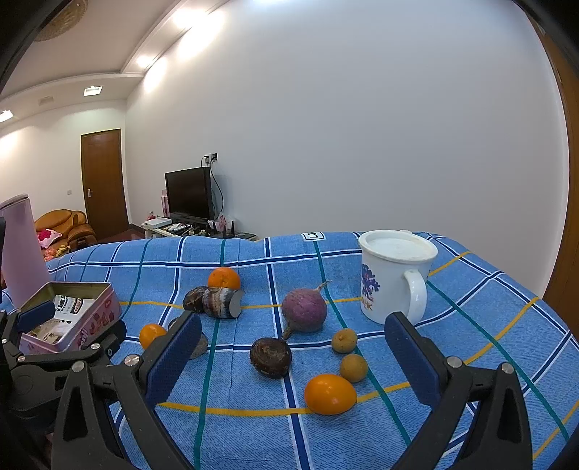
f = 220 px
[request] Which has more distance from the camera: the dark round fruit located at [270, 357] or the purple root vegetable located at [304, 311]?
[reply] The purple root vegetable
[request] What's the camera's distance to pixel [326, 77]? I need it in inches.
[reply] 39.4 inches
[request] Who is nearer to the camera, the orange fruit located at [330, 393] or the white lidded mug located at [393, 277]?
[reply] The orange fruit
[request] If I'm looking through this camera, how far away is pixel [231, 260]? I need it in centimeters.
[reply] 34.3 centimeters
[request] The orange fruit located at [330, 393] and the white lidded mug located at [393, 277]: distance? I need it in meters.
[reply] 0.137 meters
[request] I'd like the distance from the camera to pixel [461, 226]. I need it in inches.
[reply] 34.5 inches
